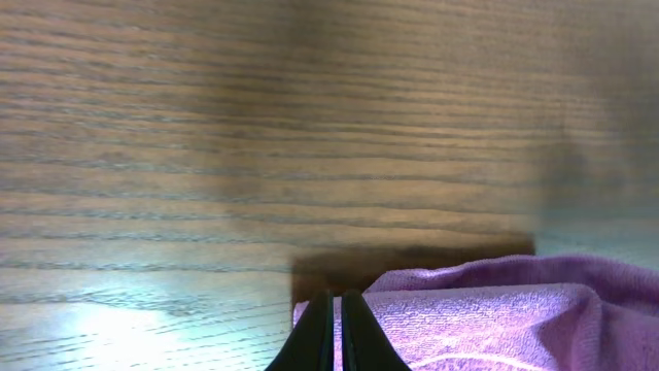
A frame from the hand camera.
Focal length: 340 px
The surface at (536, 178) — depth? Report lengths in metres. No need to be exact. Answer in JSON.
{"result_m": 0.23}
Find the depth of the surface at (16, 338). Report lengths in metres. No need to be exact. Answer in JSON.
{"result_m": 0.14}
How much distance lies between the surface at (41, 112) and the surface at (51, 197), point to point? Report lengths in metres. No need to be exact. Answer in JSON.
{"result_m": 0.04}
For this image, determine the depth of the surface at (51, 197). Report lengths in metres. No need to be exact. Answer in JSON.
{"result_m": 0.14}
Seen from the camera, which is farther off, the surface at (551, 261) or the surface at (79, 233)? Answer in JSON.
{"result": "surface at (551, 261)"}
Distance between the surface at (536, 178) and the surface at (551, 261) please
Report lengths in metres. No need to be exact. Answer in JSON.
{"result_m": 0.06}
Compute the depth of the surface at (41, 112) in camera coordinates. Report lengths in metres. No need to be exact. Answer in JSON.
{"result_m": 0.14}
